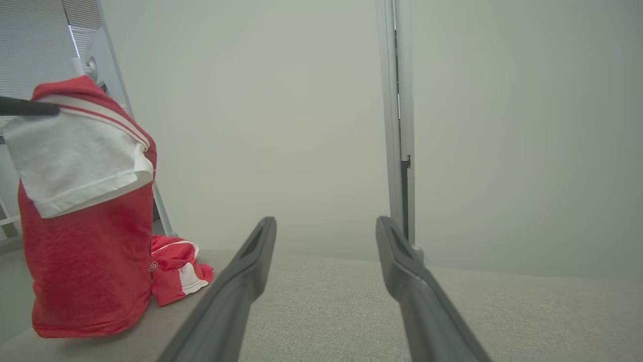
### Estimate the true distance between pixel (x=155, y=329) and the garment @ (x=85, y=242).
Roughly 14.5 cm.

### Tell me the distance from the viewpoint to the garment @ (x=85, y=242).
Roughly 27.6 cm.

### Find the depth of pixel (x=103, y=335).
Roughly 30.9 cm.

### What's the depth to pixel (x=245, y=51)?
Roughly 70.5 cm.

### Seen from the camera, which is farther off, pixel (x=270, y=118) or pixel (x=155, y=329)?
Pixel (x=270, y=118).

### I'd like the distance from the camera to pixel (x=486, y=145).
Roughly 56.1 cm.

